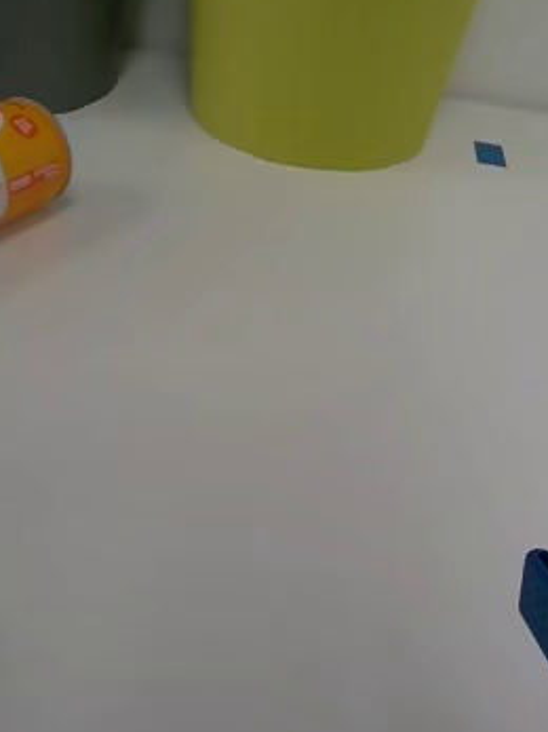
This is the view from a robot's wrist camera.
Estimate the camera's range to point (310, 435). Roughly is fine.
Around 30 cm.

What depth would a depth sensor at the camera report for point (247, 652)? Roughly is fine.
Around 23 cm.

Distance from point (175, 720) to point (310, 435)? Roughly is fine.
Around 12 cm.

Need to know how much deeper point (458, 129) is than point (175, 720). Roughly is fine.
Around 36 cm.

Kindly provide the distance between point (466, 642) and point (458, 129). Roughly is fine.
Around 42 cm.

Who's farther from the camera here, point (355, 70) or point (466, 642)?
Point (355, 70).

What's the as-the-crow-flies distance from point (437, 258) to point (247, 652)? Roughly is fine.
Around 25 cm.

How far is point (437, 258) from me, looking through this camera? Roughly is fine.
Around 42 cm.

